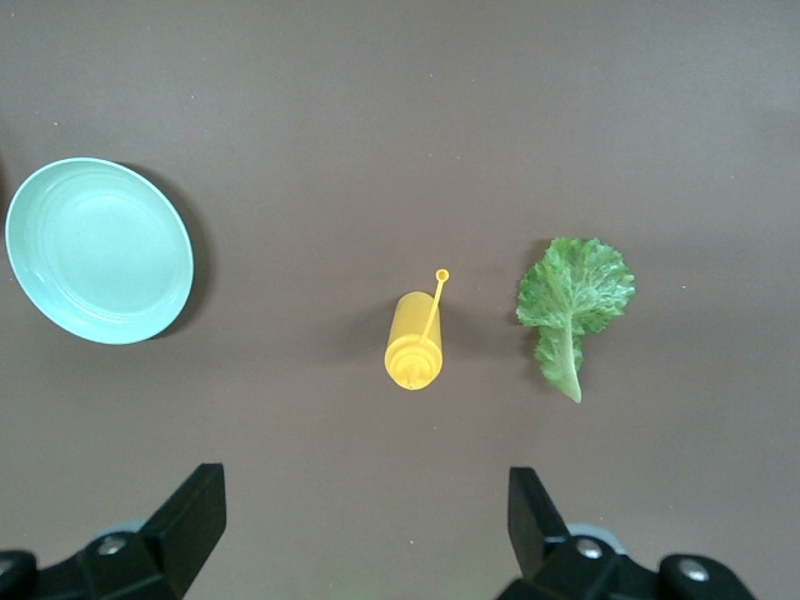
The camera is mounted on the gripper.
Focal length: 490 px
<question>To bring the yellow squeeze bottle at [413, 359] horizontally closer to the green lettuce leaf, is moving it rightward in the image the wrong way?</question>
<answer>No</answer>
<question>If this photo were printed on thin paper and viewed from the back against a light, which side would the green lettuce leaf be on, right or left?</question>
<answer>Left</answer>
